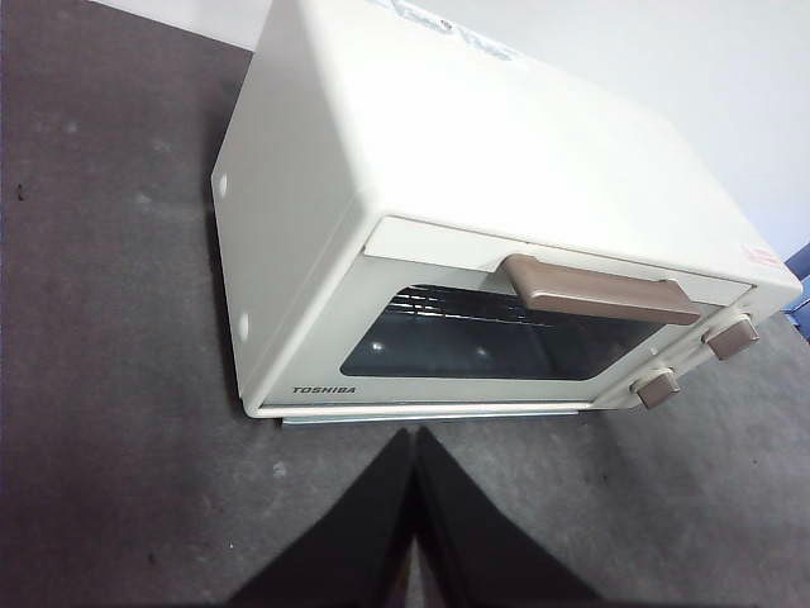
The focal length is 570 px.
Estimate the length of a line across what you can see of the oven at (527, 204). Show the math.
Actual size ≈ 39.0 cm
Endpoints: (215, 214), (730, 199)
Size in the image = sqrt((730 - 215)^2 + (214 - 199)^2) = 515 px
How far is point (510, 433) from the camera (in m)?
0.48
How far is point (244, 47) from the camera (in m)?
0.66
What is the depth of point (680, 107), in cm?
79.9
